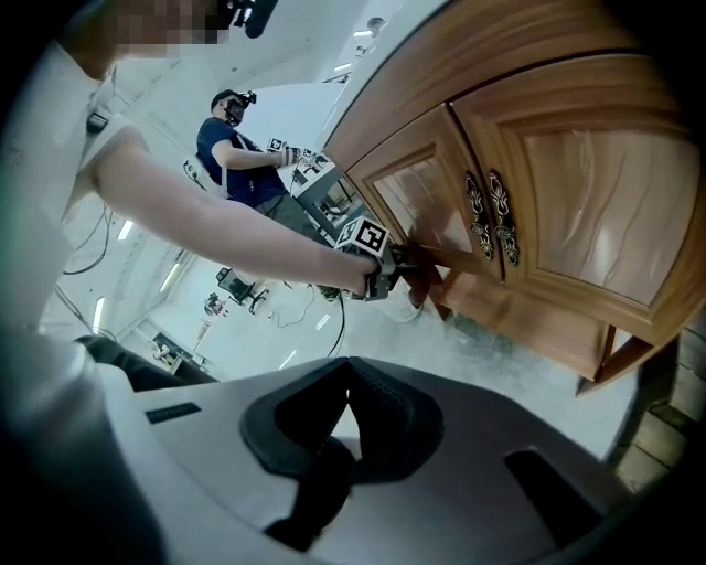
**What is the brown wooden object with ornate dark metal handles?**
It is a wooden cabinet with two doors.

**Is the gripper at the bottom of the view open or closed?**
Its black fingertips are together at the tip, so it looks closed or nearly closed.

**I'd like the distance from the camera to the spot at x=419, y=284. Measure in metres.**
~0.384 meters

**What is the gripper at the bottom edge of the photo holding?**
It doesn't appear to be holding anything.

**Camera distance of the spot at x=346, y=242 in metres?**
~0.305 meters

